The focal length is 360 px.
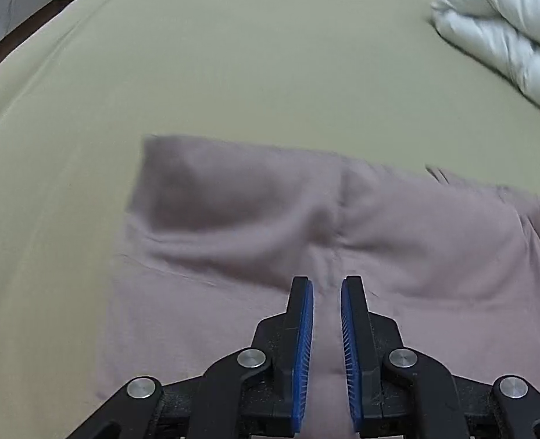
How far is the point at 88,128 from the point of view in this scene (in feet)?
1.339

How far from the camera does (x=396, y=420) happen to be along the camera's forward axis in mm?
64

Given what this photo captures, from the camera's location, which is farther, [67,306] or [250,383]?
[67,306]

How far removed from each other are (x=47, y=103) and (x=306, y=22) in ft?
1.696

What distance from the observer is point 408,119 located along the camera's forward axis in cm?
49.5

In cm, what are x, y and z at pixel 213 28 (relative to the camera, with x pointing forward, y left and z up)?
(59.8, 11.6, 34.8)

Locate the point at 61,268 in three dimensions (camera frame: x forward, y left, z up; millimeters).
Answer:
(293, 194, -45)

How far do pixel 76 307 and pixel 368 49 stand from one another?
0.641m

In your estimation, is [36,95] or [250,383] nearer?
[250,383]

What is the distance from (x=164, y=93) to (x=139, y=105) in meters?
0.039

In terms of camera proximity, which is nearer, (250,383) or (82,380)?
(250,383)

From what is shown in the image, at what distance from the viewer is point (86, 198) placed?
347 mm

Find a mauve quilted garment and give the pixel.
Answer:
(250, 231)

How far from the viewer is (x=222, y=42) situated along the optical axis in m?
0.565

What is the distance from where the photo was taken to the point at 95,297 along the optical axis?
0.286 m

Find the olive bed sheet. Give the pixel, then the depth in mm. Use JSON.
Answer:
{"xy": [220, 45], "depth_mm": 555}

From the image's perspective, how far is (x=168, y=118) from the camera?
0.428 metres

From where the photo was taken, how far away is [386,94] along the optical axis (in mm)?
530

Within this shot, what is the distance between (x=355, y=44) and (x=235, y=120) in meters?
0.352
